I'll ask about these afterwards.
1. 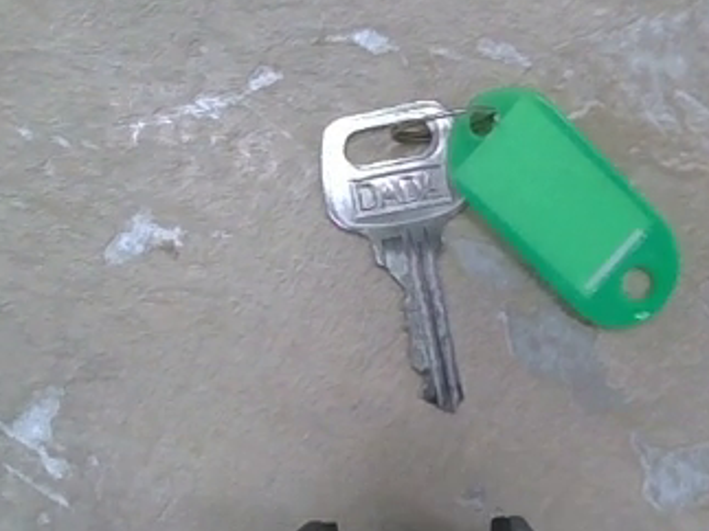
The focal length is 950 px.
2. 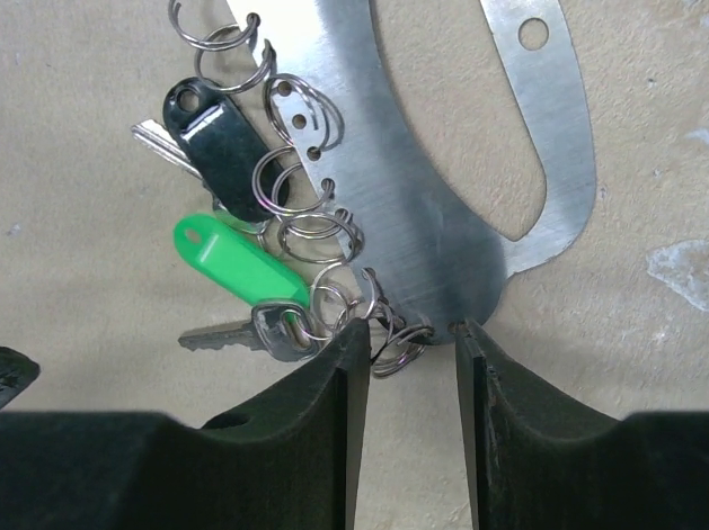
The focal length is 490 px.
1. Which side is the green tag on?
left
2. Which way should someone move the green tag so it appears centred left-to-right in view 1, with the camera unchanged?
left
